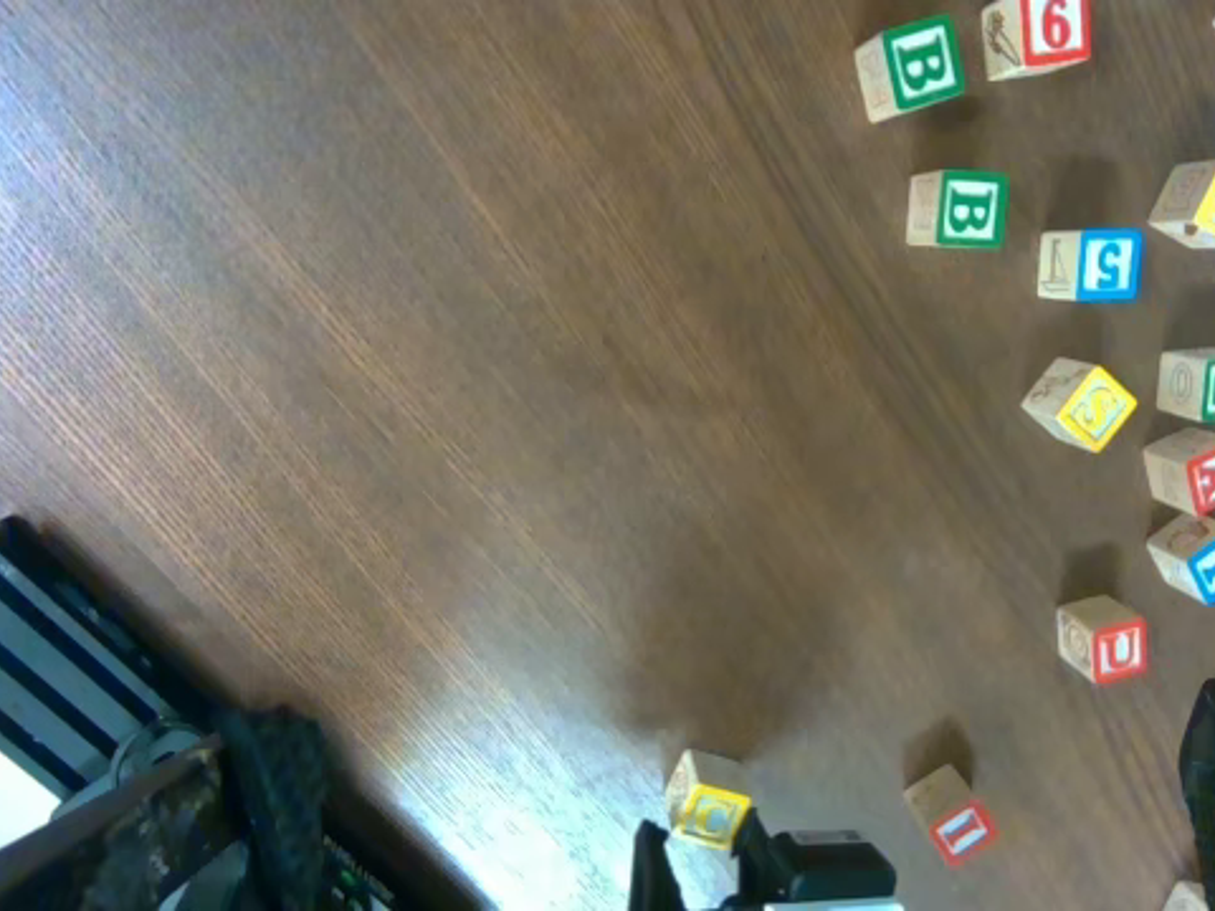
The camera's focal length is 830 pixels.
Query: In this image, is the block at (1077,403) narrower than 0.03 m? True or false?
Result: False.
